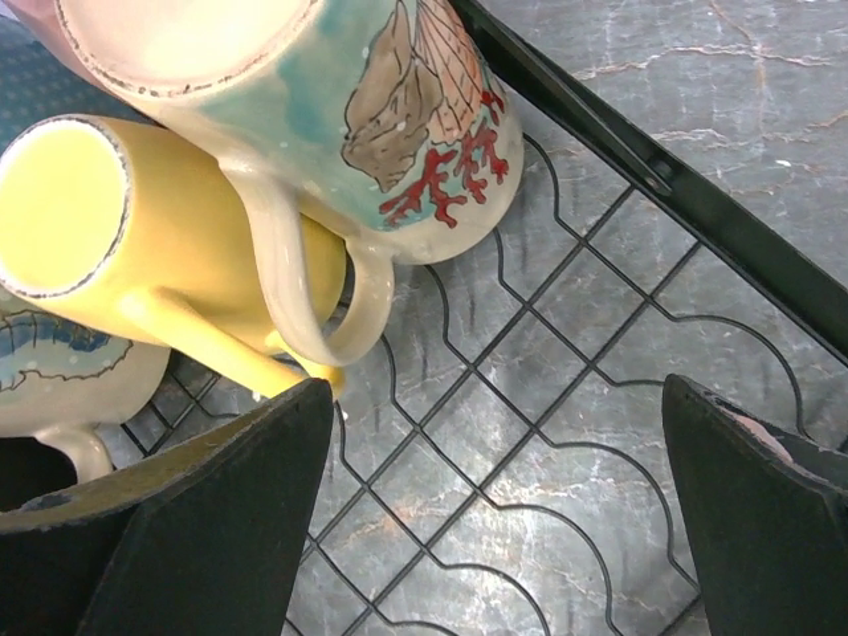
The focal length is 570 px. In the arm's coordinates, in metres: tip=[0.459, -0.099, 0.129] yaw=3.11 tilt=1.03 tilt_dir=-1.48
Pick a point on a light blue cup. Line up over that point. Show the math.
Light blue cup: at (3, 85)
Where the gripper would land: (544, 394)
Gap right in the image ≈ -0.173 m
Gap up in the image ≈ 0.108 m
Image right, in the arm's axes = (cos(yaw), sin(yaw)) = (cos(3.11), sin(3.11)) = (-1.000, 0.032)
Image up, in the arm's axes = (-sin(yaw), cos(yaw)) = (-0.032, -1.000)
Move = gap right × image right + gap up × image up = -0.173 × (-1.000, 0.032) + 0.108 × (-0.032, -1.000) = (0.170, -0.114) m
New position = tip + move = (0.459, -0.099) + (0.170, -0.114) = (0.629, -0.213) m
Length of the move = √(0.170² + (-0.114)²) = 0.205 m
Lined up to begin with (within 0.02 m)? 0.205 ≥ 0.02, so no
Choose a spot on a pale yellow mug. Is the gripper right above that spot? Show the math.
Pale yellow mug: at (115, 231)
Where the gripper would land: (544, 394)
Gap right in the image ≈ -0.106 m
Gap up in the image ≈ 0.046 m
Image right, in the arm's axes = (cos(yaw), sin(yaw)) = (cos(3.11), sin(3.11)) = (-1.000, 0.032)
Image up, in the arm's axes = (-sin(yaw), cos(yaw)) = (-0.032, -1.000)
Move = gap right × image right + gap up × image up = -0.106 × (-1.000, 0.032) + 0.046 × (-0.032, -1.000) = (0.105, -0.049) m
New position = tip + move = (0.459, -0.099) + (0.105, -0.049) = (0.564, -0.148) m
Length of the move = √(0.105² + (-0.049)²) = 0.116 m
Lined up (within 0.02 m)? 0.116 ≥ 0.02, so no
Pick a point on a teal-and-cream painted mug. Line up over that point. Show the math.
Teal-and-cream painted mug: at (338, 96)
Where the gripper would land: (544, 394)
Gap right in the image ≈ -0.029 m
Gap up in the image ≈ 0.067 m
Image right, in the arm's axes = (cos(yaw), sin(yaw)) = (cos(3.11), sin(3.11)) = (-1.000, 0.032)
Image up, in the arm's axes = (-sin(yaw), cos(yaw)) = (-0.032, -1.000)
Move = gap right × image right + gap up × image up = -0.029 × (-1.000, 0.032) + 0.067 × (-0.032, -1.000) = (0.027, -0.068) m
New position = tip + move = (0.459, -0.099) + (0.027, -0.068) = (0.486, -0.167) m
Length of the move = √(0.027² + (-0.068)²) = 0.073 m
Lined up to begin with (within 0.02 m)? 0.073 ≥ 0.02, so no
